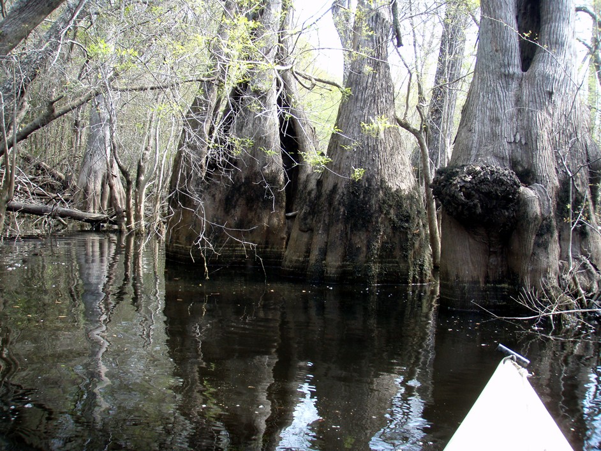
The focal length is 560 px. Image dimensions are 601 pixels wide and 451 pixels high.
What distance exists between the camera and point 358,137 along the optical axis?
1123cm

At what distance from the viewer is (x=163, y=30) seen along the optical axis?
842 centimetres

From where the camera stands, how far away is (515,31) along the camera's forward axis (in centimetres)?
881

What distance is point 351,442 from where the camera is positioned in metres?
4.04

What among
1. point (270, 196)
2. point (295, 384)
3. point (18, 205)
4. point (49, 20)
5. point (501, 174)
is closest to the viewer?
point (295, 384)

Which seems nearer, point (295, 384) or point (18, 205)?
point (295, 384)

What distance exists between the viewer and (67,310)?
7.61 metres

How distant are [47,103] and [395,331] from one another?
7189 mm

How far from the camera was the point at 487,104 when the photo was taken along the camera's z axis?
8.75 meters

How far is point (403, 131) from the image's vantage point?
2442 cm

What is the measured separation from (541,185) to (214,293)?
17.8ft

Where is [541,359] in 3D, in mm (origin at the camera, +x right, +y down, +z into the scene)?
(2666, 1475, 6215)

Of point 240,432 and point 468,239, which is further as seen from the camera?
point 468,239

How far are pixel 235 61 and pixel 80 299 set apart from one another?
416cm

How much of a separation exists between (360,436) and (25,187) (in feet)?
41.4

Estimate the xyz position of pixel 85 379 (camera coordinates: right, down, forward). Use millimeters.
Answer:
(-1878, 1342, 4926)

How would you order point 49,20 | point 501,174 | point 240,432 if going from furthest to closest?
point 49,20, point 501,174, point 240,432

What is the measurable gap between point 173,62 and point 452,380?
5708 millimetres

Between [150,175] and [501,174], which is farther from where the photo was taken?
[150,175]

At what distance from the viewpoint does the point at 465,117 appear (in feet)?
29.4

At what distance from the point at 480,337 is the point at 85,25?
8.18 m

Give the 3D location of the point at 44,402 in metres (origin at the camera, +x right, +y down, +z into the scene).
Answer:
(-1.99, 1.37, 4.38)

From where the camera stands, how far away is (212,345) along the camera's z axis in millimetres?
6203
